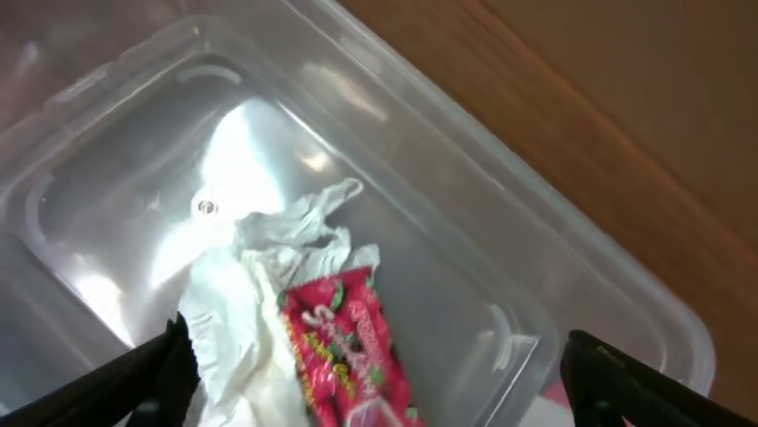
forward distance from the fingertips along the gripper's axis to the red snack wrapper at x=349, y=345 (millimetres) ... 73
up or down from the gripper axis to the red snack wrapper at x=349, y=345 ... down
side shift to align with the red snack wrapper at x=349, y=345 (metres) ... 0.014 left
